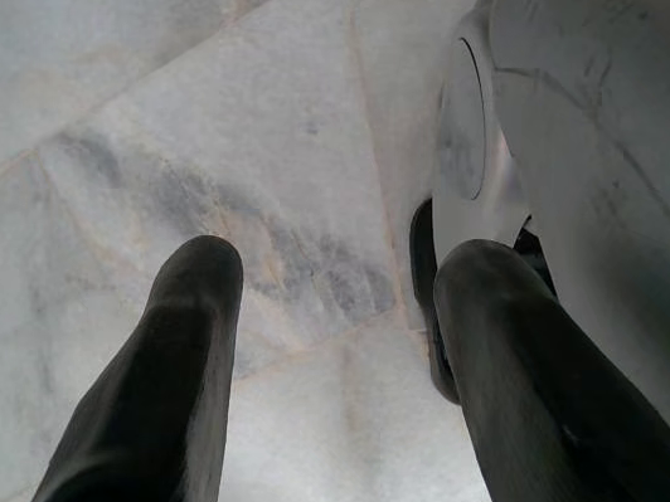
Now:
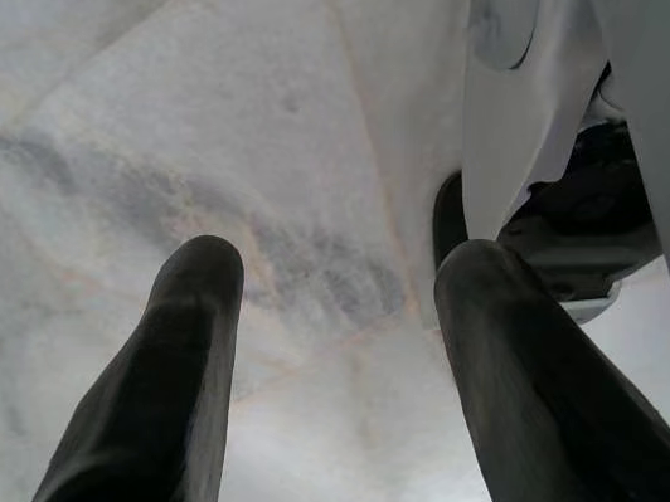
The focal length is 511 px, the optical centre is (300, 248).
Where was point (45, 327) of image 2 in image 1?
[83, 299]
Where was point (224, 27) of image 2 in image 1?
[262, 58]
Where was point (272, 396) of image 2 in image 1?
[272, 377]
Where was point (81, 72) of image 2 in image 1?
[137, 85]
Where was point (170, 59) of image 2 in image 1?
[214, 81]
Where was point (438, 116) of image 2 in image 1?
[435, 148]
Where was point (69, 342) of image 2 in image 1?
[102, 314]
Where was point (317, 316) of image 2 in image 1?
[318, 310]
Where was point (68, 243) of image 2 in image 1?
[111, 228]
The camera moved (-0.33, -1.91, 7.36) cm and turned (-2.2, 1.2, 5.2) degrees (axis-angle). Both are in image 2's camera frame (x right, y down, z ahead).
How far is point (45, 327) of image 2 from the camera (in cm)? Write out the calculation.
Same point in image 1: (83, 299)
Lens distortion: small
With the camera's turn undone = (83, 299) rotated by (2.2, -1.2, -5.2) degrees = (76, 300)
Parallax in x = 76 − 45 = 31 px
Pixels from centre = 76 − 300 = -224 px
Depth = (focal length × move right − pixels from centre × move ahead) / parallax = (511 × (-0.33) − (-224) × 7.36) / 31 = (-168.63 − (-1648.64)) / 31 = 1480.01 / 31 = 47.7 cm
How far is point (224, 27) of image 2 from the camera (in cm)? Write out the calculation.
Same point in image 1: (262, 58)
Lens distortion: small
With the camera's turn undone = (262, 58) rotated by (2.2, -1.2, -5.2) degrees = (232, 40)
Parallax in y = 40 − 27 = 13 px
Pixels from centre = 40 − 248 = -208 px
Depth = (focal length × move down − pixels from centre × move ahead) / parallax = (511 × (-1.91) − (-208) × 7.36) / 13 = (-976.01 − (-1530.88)) / 13 = 554.87 / 13 = 42.7 cm
